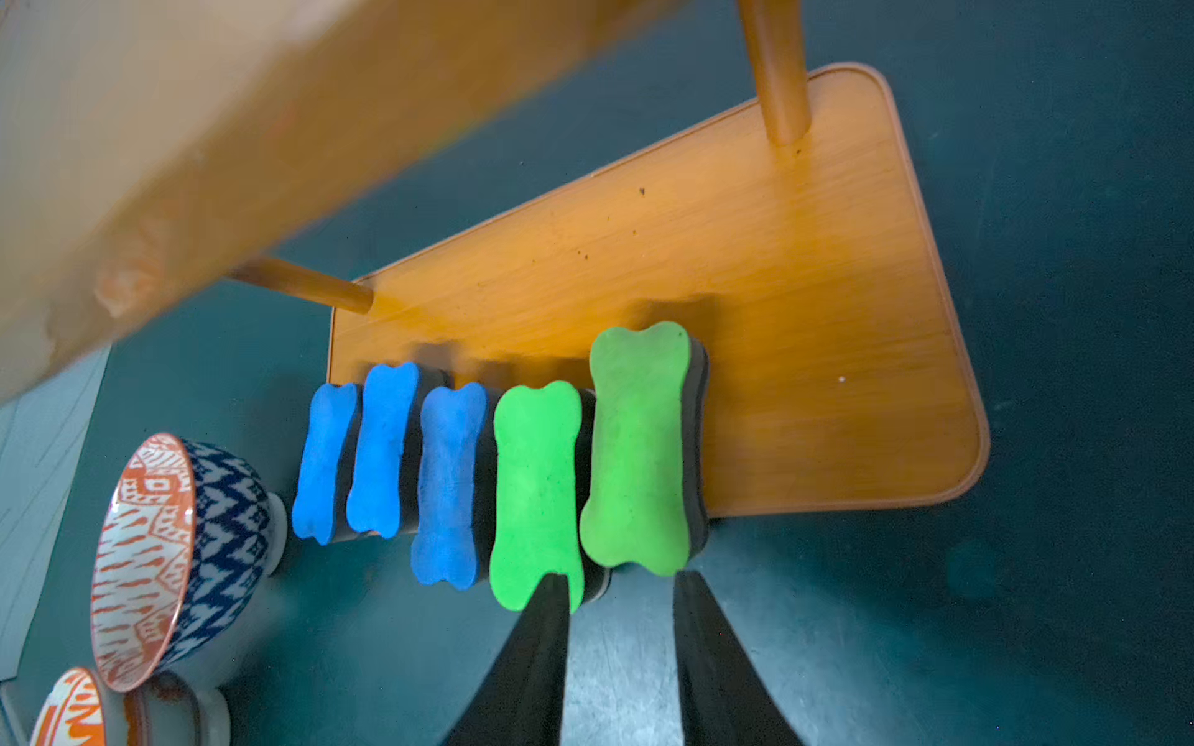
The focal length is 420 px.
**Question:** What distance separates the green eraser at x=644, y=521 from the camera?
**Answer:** 11.8 cm.

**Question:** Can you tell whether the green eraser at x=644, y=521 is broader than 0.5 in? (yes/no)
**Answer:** Yes.

